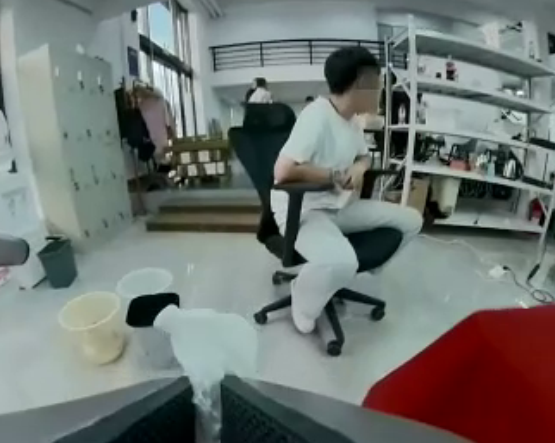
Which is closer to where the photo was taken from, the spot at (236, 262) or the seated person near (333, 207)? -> The seated person near (333, 207)
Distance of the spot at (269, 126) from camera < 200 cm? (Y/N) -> Y
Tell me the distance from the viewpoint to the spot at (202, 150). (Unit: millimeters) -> 3236 mm
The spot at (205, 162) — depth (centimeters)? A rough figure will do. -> 328 cm
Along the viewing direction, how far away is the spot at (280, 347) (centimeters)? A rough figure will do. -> 110 cm
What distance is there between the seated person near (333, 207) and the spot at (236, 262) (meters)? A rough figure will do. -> 0.97 m
